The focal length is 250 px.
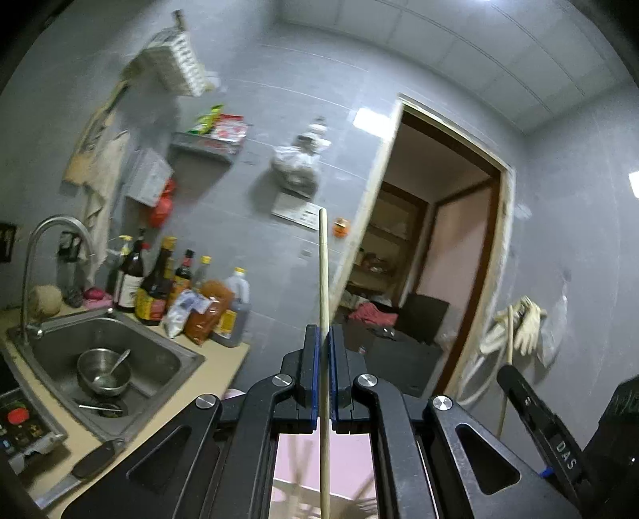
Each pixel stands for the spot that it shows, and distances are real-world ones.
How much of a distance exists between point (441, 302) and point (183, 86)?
1.670 metres

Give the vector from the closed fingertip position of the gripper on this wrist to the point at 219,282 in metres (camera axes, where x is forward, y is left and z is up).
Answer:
(0.626, 0.334, -0.008)

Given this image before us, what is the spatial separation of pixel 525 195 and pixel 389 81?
945 mm

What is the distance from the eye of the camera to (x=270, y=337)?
2.727ft

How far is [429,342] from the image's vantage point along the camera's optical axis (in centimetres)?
135.0

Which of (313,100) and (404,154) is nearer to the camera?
(313,100)

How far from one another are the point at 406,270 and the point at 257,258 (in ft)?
5.450

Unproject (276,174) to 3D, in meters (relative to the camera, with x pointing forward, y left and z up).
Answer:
(0.773, 0.149, 0.318)

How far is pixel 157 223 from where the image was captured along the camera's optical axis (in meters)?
0.726

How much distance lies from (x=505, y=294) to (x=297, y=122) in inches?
47.56

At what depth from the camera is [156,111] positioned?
1.701 feet

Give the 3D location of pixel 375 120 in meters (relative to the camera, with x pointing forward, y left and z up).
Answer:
(0.879, -0.229, 0.625)

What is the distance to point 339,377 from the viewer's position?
0.274 feet

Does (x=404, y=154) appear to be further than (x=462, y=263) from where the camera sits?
Yes

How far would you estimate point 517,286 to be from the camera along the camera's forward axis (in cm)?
90.2

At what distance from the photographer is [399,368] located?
1.274 metres

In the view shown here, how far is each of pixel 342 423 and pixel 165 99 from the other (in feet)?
2.980

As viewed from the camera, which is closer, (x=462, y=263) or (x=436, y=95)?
(x=436, y=95)

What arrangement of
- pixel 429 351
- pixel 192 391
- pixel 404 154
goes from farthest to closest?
1. pixel 404 154
2. pixel 429 351
3. pixel 192 391

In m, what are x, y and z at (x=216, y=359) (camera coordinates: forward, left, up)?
(0.610, 0.293, -0.251)

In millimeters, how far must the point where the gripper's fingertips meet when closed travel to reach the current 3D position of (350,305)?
2011

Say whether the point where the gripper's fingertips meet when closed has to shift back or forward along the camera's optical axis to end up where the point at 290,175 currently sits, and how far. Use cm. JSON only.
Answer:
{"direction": "forward", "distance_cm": 62.3}

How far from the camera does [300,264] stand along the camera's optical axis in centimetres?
84.3

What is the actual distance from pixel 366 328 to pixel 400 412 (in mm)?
1433

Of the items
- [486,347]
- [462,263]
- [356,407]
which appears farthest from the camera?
[462,263]

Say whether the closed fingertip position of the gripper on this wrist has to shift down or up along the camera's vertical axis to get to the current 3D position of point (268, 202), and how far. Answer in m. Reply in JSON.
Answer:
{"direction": "up", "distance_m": 0.271}

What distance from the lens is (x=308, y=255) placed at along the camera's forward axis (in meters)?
0.846
